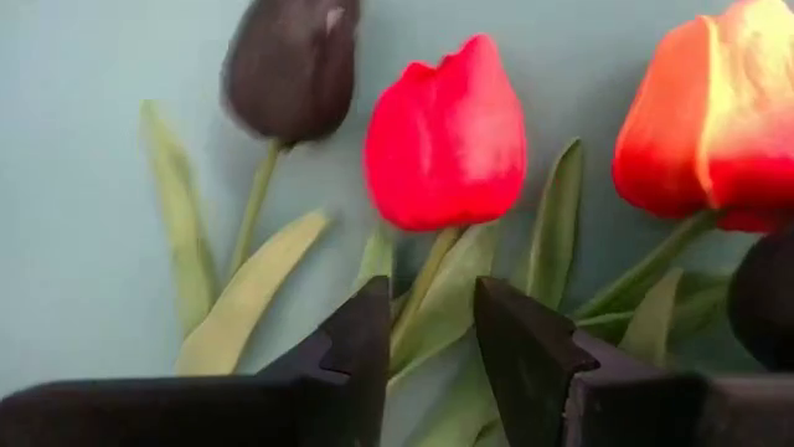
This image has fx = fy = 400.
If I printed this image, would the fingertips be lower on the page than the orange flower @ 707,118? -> Yes.
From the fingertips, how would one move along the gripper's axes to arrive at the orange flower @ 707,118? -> Right 39 mm, up 49 mm, back 28 mm.
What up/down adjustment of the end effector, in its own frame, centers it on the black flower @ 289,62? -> Up 58 mm.
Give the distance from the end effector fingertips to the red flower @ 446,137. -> 43 mm.
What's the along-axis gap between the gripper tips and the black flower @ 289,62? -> 10 mm.
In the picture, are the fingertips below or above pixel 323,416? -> Above.
